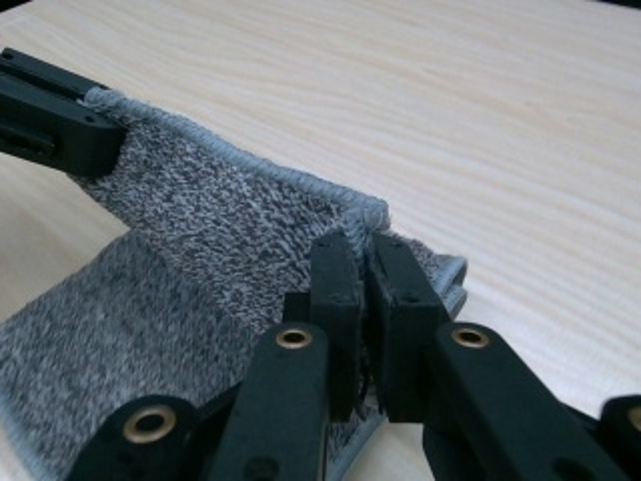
Q1. Find the distance between point 375,171 and the towel at 195,231.
A1. 140 millimeters

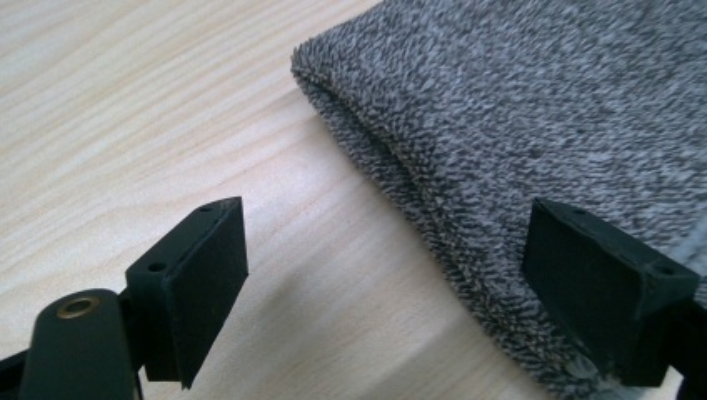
Q2. Find the distance between the towel at 516,125 and point 265,247.
A2. 86 millimeters

